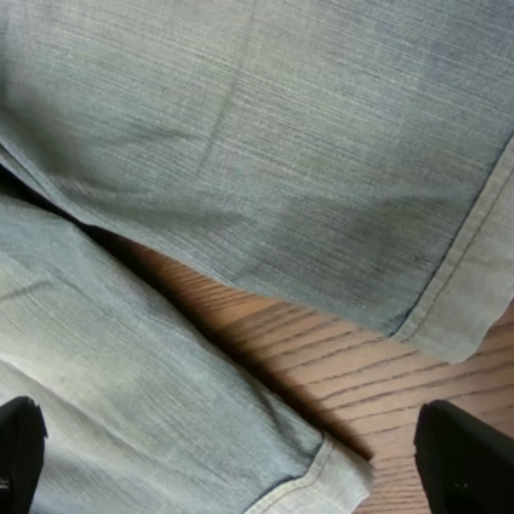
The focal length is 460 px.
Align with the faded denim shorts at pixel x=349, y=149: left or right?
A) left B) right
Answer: B
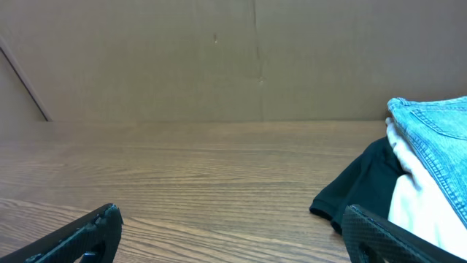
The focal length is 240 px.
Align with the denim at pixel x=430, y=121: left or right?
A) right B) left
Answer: A
